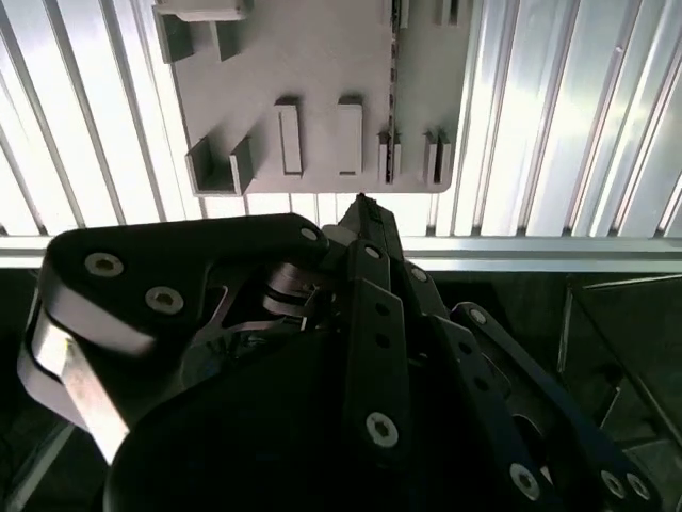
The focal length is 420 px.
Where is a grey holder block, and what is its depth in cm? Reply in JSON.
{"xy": [214, 178], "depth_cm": 33.2}
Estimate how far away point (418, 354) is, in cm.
10.1
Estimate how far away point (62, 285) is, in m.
0.07
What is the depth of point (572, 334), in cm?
129.5
